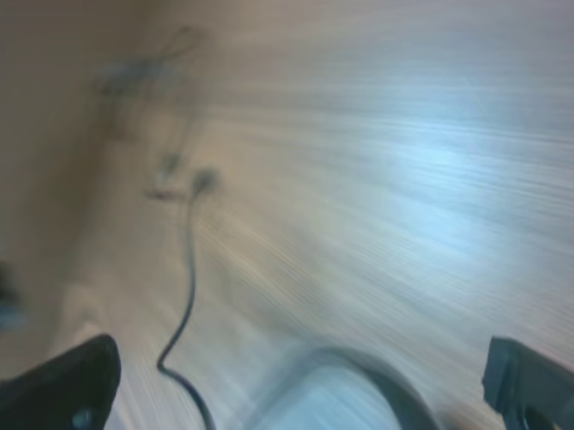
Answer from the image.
camera-nearest of the spot at column 127, row 258 and the spot at column 55, row 348: The spot at column 127, row 258
far object the spot at column 410, row 245 vs the spot at column 289, row 17: The spot at column 289, row 17
nearer the camera, the spot at column 305, row 200 or the spot at column 474, row 56: The spot at column 474, row 56
distance camera to the spot at column 77, row 171: 23.4 inches
the spot at column 127, row 258–the spot at column 77, row 171 distance: 8.0 inches
range the spot at column 289, row 17 to the spot at column 474, row 56: 7.1 inches
